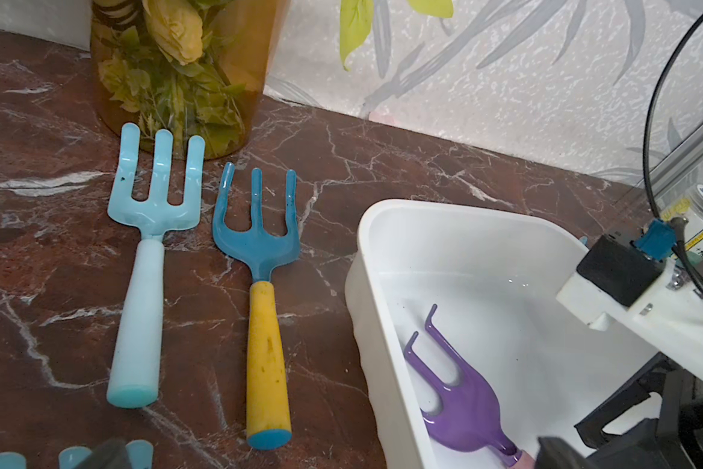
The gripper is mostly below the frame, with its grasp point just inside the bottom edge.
Say whether the arm needs to shift left or right to align with the yellow handle at (x=268, y=407).

left

In gripper-forward terms, how far away is the yellow handle at (x=268, y=407) from the tips?

0.102 metres

